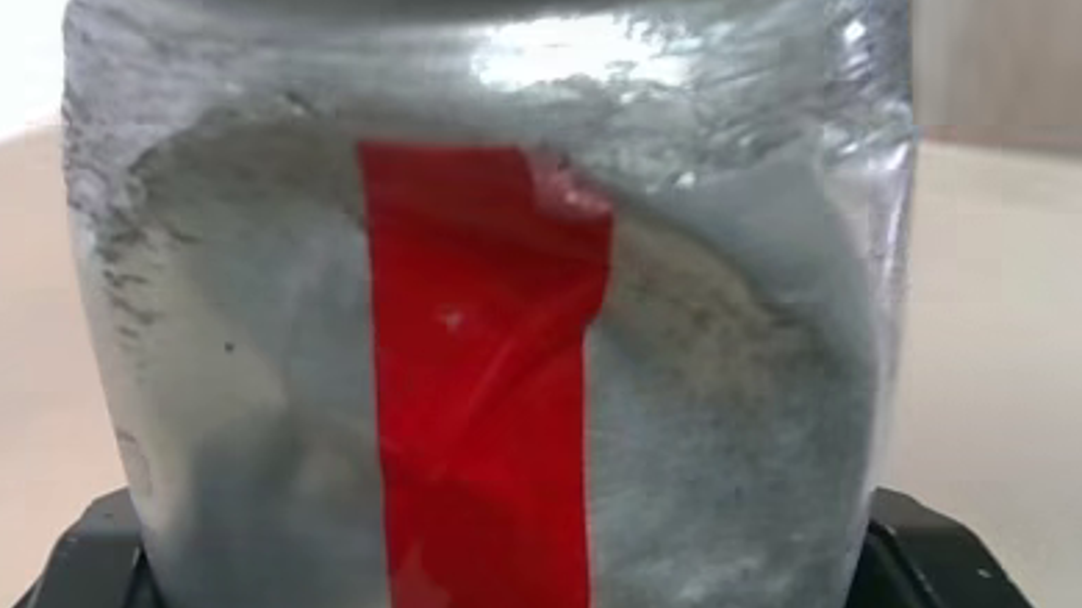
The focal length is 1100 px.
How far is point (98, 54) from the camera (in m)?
0.061
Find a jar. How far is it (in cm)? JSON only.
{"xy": [495, 603], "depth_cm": 6.3}
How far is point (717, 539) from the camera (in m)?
0.063
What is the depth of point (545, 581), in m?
0.063
